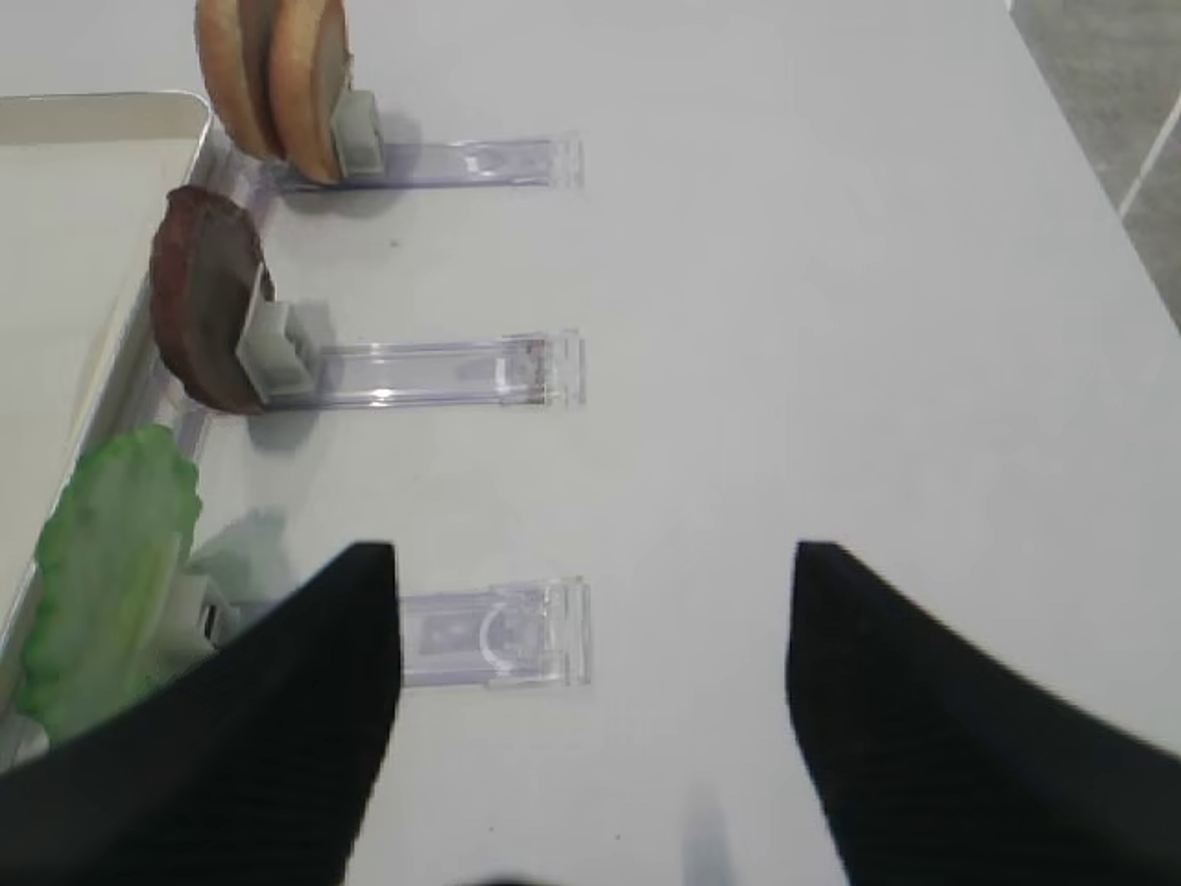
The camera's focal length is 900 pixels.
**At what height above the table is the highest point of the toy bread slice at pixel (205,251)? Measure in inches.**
Its top is 3.8 in up.

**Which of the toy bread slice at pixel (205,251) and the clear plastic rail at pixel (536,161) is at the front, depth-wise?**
The closer one is the toy bread slice.

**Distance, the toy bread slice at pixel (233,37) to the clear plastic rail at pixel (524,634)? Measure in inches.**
~11.5 in

